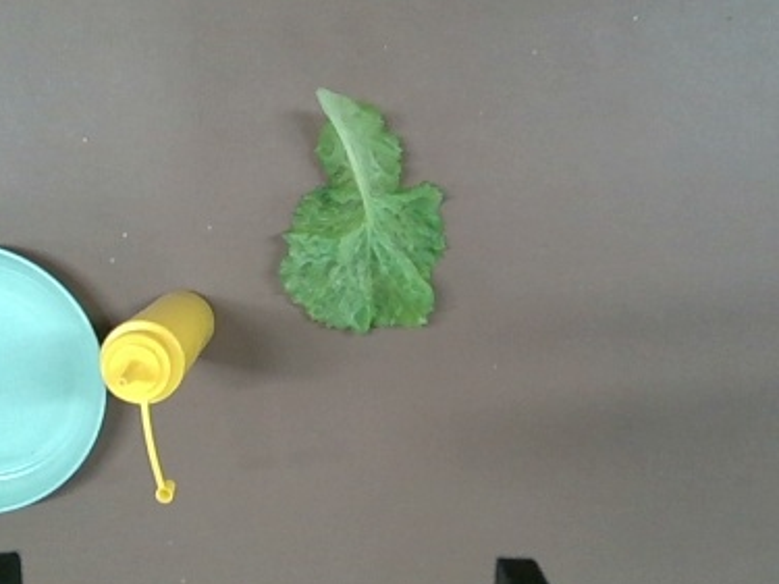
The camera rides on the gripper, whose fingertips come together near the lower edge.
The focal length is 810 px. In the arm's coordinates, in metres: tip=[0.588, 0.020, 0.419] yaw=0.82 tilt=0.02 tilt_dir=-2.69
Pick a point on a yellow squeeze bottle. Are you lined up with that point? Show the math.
Yellow squeeze bottle: at (150, 352)
Spot straight below the gripper: (309, 304)
Error right in the image ≈ -0.082 m
Error up in the image ≈ -0.005 m
Image right, in the arm's axes = (cos(yaw), sin(yaw)) = (cos(0.82), sin(0.82)) = (0.682, 0.731)
Image up, in the arm's axes = (-sin(yaw), cos(yaw)) = (-0.731, 0.682)
Move = error right * image right + error up * image up = -0.082 * (0.682, 0.731) + (-0.005) * (-0.731, 0.682) = (-0.052, -0.063) m
New position = tip + move = (0.588, 0.020) + (-0.052, -0.063) = (0.536, -0.043) m
Distance to move = sqrt((-0.052)^2 + (-0.063)^2) = 0.082 m
Lined up (within 0.02 m)? 0.082 >= 0.02, so no
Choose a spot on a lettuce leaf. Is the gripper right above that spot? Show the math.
Lettuce leaf: at (366, 240)
Spot straight below the gripper: (309, 304)
Error right in the image ≈ 0.041 m
Error up in the image ≈ 0.046 m
Image right, in the arm's axes = (cos(yaw), sin(yaw)) = (cos(0.82), sin(0.82)) = (0.682, 0.731)
Image up, in the arm's axes = (-sin(yaw), cos(yaw)) = (-0.731, 0.682)
Move = error right * image right + error up * image up = 0.041 * (0.682, 0.731) + 0.046 * (-0.731, 0.682) = (-0.006, 0.061) m
New position = tip + move = (0.588, 0.020) + (-0.006, 0.061) = (0.582, 0.081) m
Distance to move = sqrt((-0.006)^2 + 0.061^2) = 0.061 m
Lined up (within 0.02 m)? 0.061 >= 0.02, so no
